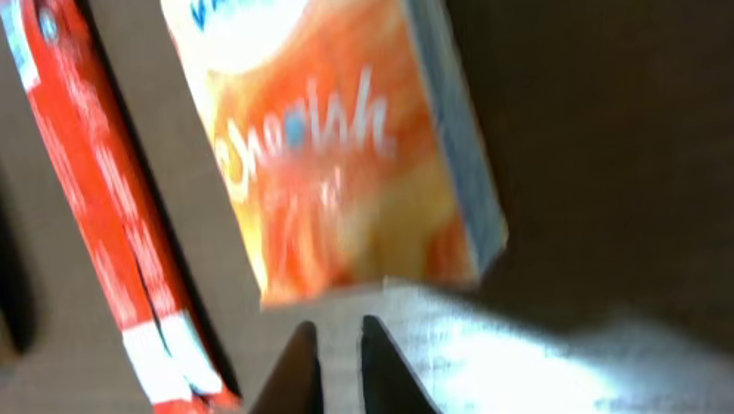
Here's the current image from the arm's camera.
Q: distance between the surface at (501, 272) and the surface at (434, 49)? 0.051 m
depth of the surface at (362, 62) 0.080 m
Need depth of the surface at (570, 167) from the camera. 0.099 m
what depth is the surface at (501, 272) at 0.108 m
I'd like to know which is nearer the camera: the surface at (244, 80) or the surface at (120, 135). The surface at (244, 80)
